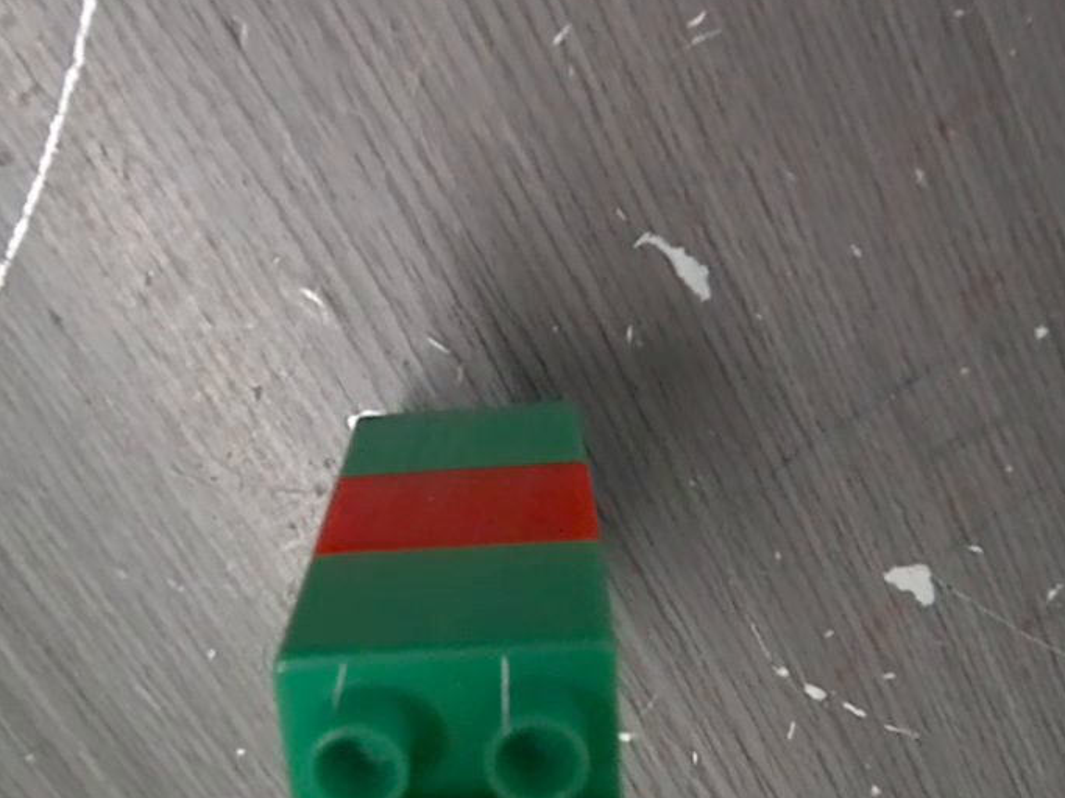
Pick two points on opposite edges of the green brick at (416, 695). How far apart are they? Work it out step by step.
True size ≈ 3.1 cm
Edges: (277, 713), (614, 670)
Size in pixels = √((614 - 277)² + (713 - 670)²) = 340 px
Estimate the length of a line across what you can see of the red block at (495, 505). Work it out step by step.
True size ≈ 3.1 cm
Edges: (324, 515), (593, 500)
Size in pixels = √((593 - 324)² + (515 - 500)²) = 269 px
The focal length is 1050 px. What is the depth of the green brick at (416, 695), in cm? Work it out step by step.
Depth = focal length × true size / size in pixels = 1050 × 3.1 / 340 = 9.6 cm
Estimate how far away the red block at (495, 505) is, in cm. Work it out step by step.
Depth = focal length × true size / size in pixels = 1050 × 3.1 / 269 = 12.1 cm
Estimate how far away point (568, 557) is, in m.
0.110
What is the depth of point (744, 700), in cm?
20.6
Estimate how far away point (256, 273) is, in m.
0.181
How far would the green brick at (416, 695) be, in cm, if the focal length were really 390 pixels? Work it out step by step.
Depth = focal length × true size / size in pixels = 390 × 3.1 / 340 = 3.6 cm
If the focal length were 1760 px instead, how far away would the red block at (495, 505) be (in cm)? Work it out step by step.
Depth = focal length × true size / size in pixels = 1760 × 3.1 / 269 = 20.3 cm
